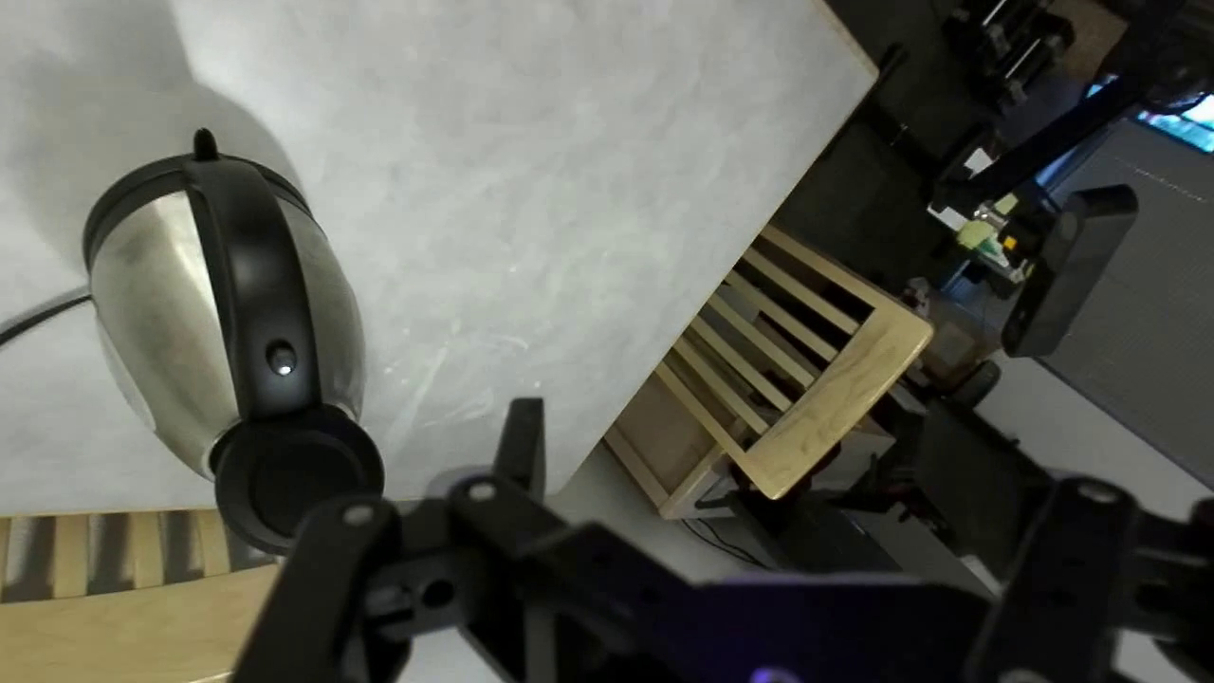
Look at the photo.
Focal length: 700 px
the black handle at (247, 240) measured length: 142 millimetres
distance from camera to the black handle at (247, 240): 337 millimetres
